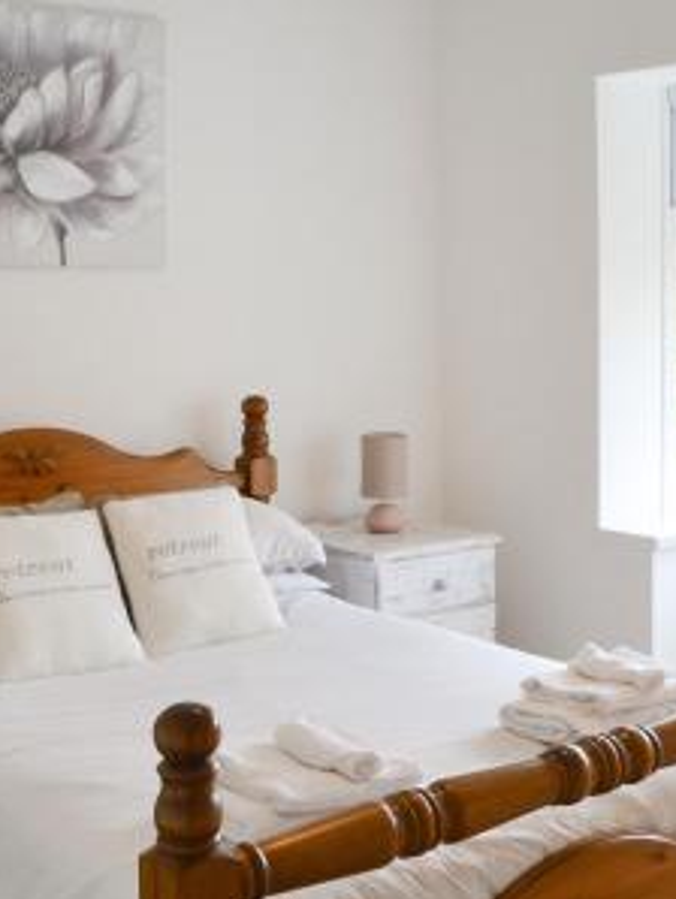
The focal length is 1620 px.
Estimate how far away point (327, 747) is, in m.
2.57
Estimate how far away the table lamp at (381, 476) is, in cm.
470.7
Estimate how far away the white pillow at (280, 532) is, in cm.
425.0
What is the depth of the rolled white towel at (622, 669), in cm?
299.0
